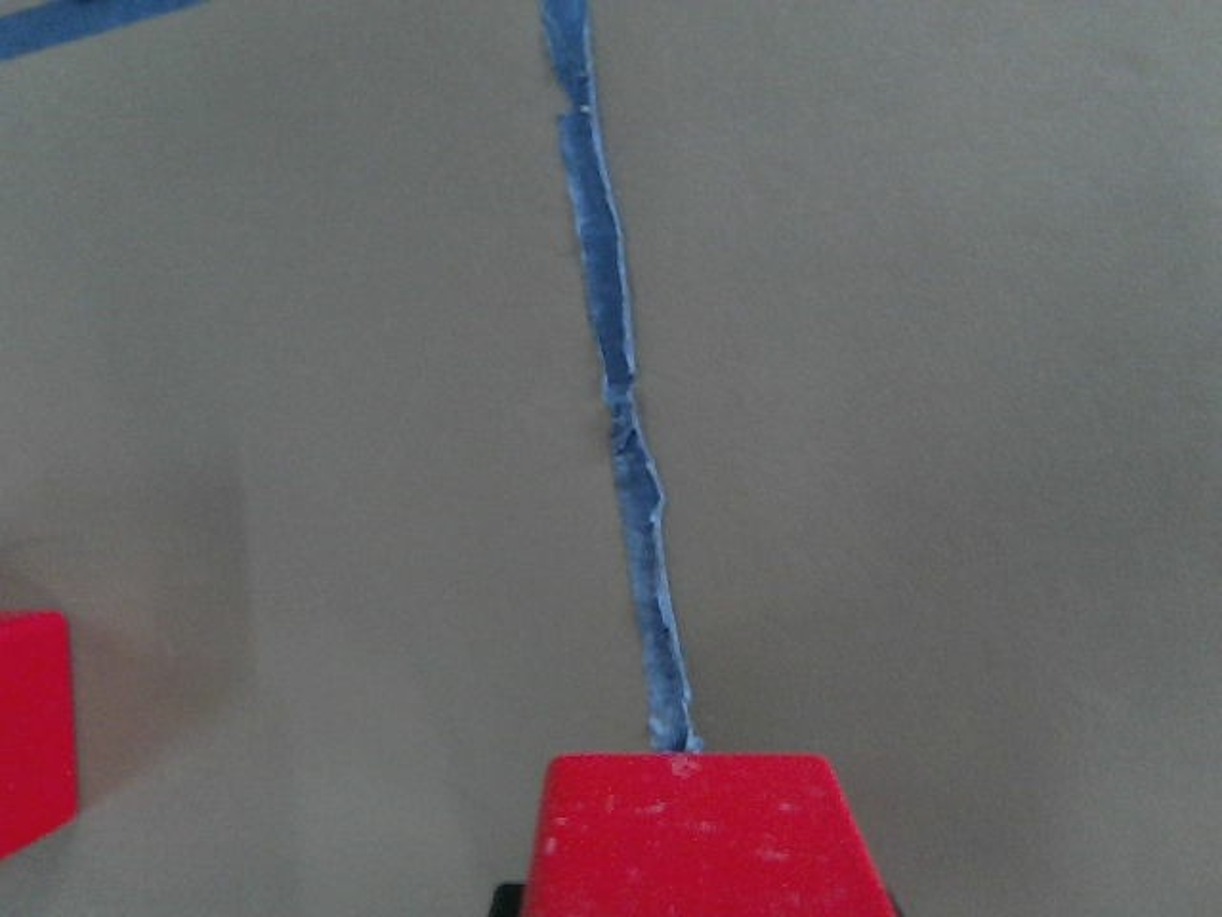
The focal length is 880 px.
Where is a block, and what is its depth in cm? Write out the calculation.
Pixel: (35, 667)
Opposite edges: (39, 612), (39, 837)
Size in the image = 837 - 612 = 225 px
True size: about 4.8 cm
Distance from the camera = focal length * true size / size in the image = 880 * 4.8 / 225 = 18.8 cm
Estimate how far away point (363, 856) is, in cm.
18.9
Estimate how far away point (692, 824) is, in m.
0.119
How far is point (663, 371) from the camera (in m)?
0.175
